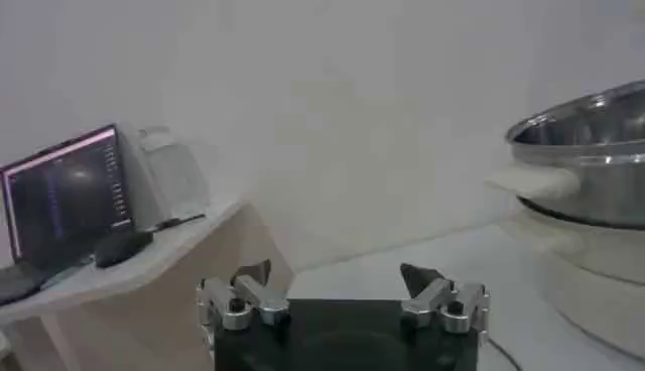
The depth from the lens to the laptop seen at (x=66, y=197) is 80.0 centimeters.
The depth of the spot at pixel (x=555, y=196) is 29.4 centimeters.
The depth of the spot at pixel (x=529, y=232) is 34.3 centimeters.
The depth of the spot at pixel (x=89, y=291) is 43.4 centimeters.
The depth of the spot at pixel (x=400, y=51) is 62.2 centimeters.
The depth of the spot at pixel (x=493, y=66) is 60.3 centimeters.
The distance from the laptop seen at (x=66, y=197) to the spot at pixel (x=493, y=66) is 98.5 centimeters.
